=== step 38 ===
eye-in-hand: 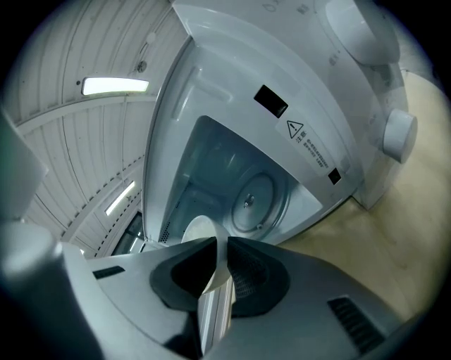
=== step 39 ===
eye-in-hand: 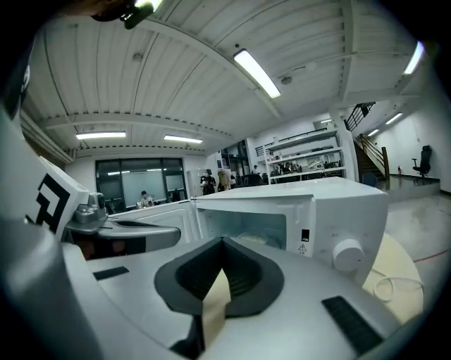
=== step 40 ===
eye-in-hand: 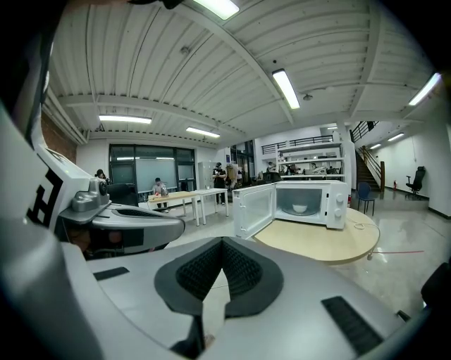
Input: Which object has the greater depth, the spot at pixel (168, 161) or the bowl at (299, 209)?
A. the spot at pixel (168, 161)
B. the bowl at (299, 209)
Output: A. the spot at pixel (168, 161)
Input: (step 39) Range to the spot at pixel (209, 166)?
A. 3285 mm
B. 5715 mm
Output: B. 5715 mm
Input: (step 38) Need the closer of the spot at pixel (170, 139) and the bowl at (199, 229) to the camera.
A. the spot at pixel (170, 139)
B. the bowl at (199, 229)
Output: A. the spot at pixel (170, 139)
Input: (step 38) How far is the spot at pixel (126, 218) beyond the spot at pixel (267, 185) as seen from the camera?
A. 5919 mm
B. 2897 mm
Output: B. 2897 mm
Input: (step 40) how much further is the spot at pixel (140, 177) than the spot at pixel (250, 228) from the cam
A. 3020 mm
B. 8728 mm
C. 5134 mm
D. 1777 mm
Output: A. 3020 mm
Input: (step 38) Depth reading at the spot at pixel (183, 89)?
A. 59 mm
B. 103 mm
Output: A. 59 mm
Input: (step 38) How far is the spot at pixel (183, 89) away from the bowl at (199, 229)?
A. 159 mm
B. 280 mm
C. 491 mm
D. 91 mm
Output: A. 159 mm
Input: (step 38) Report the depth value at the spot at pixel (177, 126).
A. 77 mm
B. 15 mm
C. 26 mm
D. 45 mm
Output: A. 77 mm
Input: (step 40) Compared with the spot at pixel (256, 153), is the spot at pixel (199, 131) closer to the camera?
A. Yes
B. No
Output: A. Yes
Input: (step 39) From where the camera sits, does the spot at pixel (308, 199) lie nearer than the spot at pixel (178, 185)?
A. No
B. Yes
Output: B. Yes
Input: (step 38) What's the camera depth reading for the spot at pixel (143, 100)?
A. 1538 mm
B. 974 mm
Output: A. 1538 mm
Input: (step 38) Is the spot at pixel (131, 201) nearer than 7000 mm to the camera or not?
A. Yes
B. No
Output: A. Yes
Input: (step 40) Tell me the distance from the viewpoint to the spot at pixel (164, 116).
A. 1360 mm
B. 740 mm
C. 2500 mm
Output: C. 2500 mm
